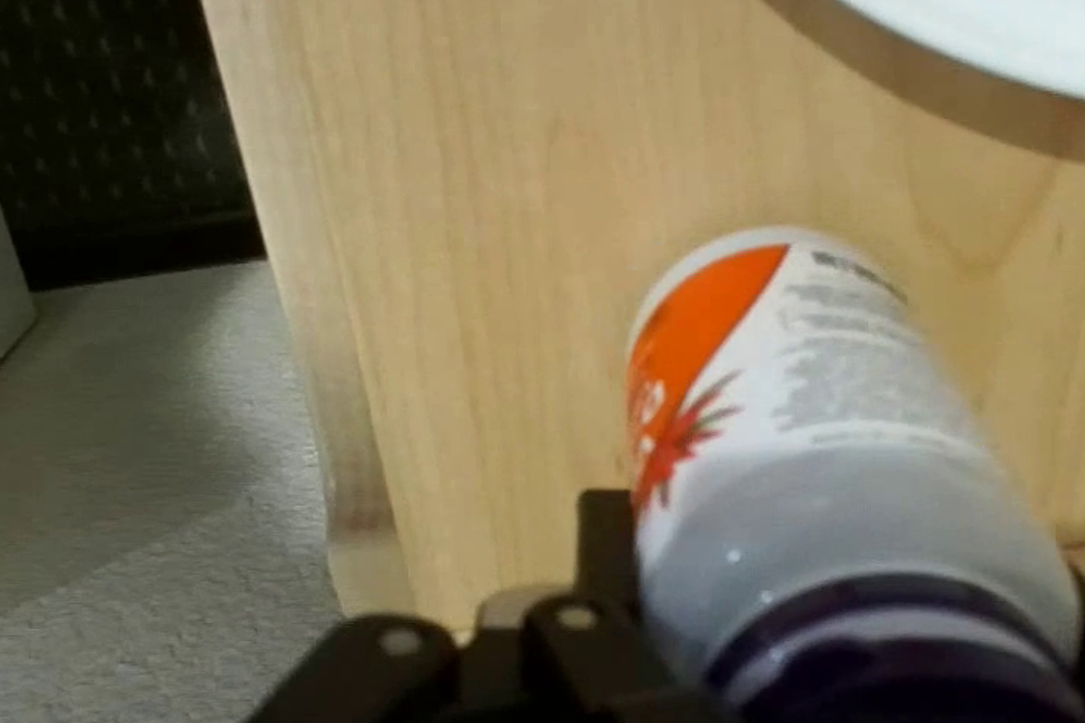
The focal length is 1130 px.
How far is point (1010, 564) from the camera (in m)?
0.124
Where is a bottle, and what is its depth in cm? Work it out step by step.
Position in the image: (812, 398)
Edge pixels: (635, 548), (1030, 509)
Span in pixels = √((1030 − 635)² + (548 − 509)²) = 397 px
Real span ≈ 4.7 cm
Depth = focal length × real span / span in pixels = 1130 × 4.7 / 397 = 13.4 cm
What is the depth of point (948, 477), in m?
0.132
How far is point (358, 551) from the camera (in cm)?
24.7
